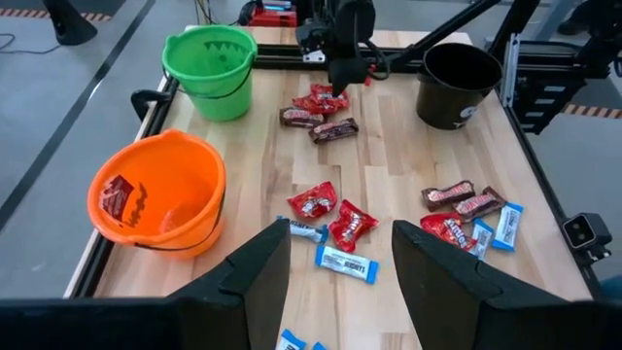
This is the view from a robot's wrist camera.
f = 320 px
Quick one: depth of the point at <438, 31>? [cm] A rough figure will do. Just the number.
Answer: 67
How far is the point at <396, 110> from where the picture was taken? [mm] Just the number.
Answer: 680
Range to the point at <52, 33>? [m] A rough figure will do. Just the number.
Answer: 2.24
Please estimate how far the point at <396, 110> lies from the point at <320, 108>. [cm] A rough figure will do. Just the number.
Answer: 17
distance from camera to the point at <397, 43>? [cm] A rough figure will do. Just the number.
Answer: 82
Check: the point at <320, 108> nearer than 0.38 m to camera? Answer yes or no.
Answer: No.
